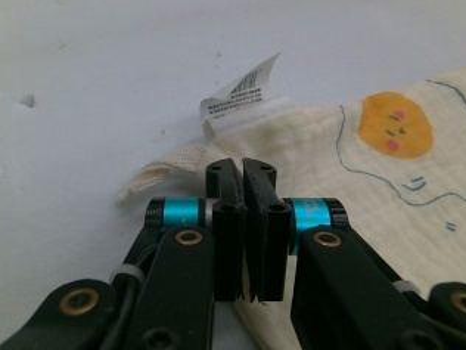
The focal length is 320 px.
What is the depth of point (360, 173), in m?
0.129
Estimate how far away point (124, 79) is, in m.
0.139
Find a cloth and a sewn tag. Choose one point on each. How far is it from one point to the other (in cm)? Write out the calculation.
Cloth: at (409, 152), depth ≈ 13.7 cm
Sewn tag: at (242, 102), depth ≈ 11.1 cm
Gap in the image plane ≈ 7.6 cm
Depth gap = 13.7 − 11.1 = 2.6 cm
Straight-line distance = √(gap in the image plane² + depth gap²) = √(7.6² + 2.6²) = 8.0 cm
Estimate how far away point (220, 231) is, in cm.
7.6
